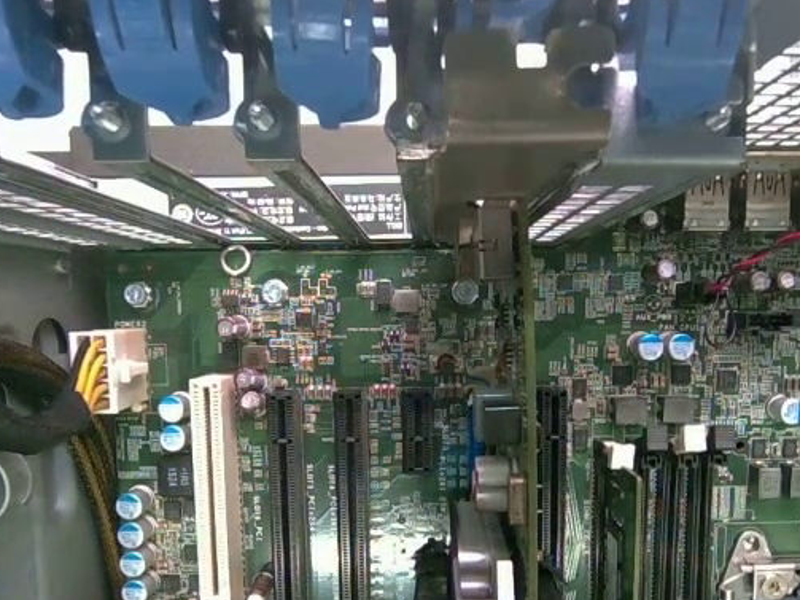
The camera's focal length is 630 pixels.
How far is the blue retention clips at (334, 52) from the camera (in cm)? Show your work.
Physical size ≈ 1.1 cm
Edge pixels: (275, 58), (373, 49)
Size in pixels = sqrt((373 - 275)^2 + (58 - 49)^2) = 98 px
Depth = focal length * physical size / size in pixels = 630 * 1.1 / 98 = 7.1 cm
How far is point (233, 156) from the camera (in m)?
0.09
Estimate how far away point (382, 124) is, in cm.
8.3
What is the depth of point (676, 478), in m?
0.20
